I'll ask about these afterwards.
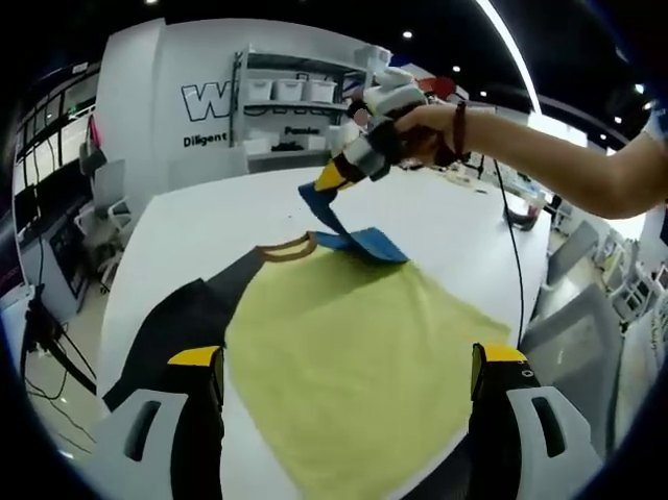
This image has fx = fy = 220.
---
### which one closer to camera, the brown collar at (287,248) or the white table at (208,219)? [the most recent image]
the brown collar

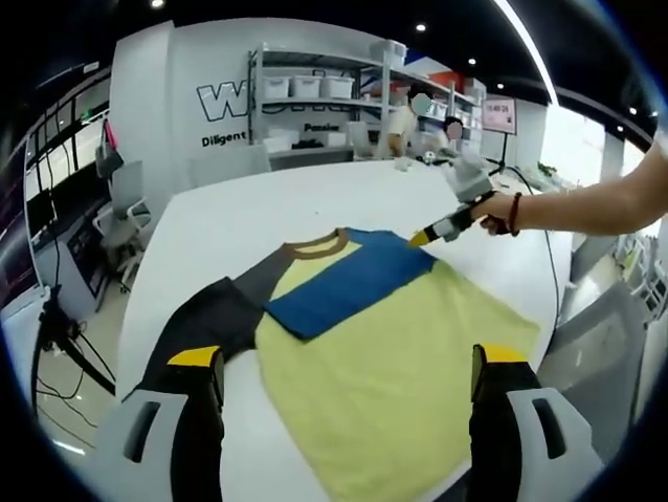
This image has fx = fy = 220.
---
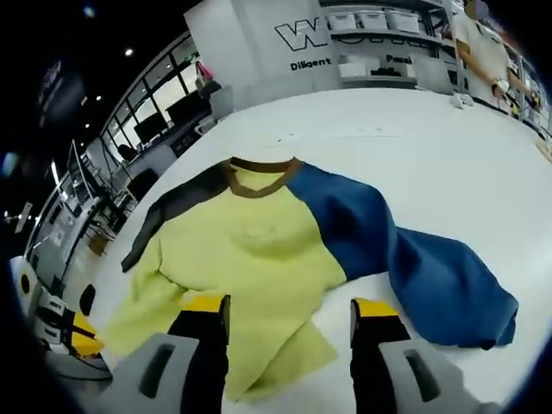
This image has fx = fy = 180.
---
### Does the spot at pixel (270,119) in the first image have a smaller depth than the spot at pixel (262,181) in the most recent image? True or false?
false

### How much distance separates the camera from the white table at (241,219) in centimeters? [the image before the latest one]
55.9 cm

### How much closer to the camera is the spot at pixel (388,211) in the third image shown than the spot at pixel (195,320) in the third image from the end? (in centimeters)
9.9 cm

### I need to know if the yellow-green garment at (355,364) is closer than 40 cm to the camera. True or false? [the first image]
true

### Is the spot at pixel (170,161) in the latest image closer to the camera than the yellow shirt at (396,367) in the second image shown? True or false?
false

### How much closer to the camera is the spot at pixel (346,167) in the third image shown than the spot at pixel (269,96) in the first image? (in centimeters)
145.9 cm

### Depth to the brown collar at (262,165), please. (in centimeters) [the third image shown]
30.9 cm

